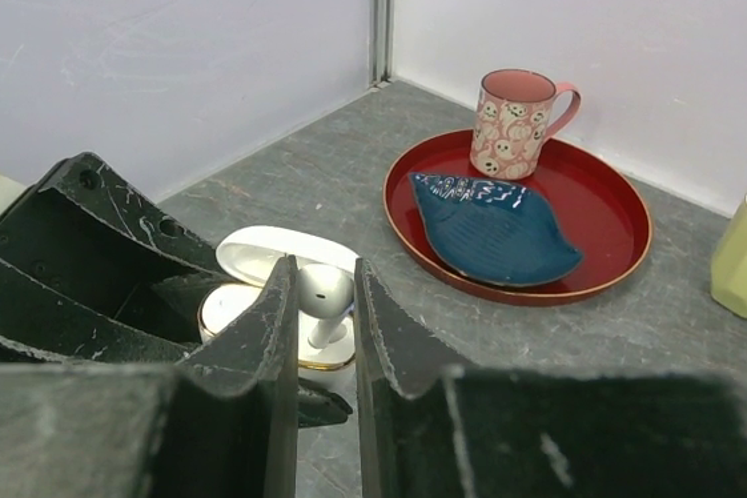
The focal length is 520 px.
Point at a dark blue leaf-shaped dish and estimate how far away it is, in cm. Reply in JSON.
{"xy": [494, 231], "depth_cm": 57.5}
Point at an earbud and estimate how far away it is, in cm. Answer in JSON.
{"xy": [326, 288], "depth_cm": 13.9}
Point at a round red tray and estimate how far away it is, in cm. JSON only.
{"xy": [601, 212], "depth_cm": 62.5}
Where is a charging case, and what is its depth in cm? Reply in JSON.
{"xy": [249, 252], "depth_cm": 17.1}
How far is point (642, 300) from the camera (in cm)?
52.4
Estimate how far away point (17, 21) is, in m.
0.529
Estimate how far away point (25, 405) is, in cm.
3.3
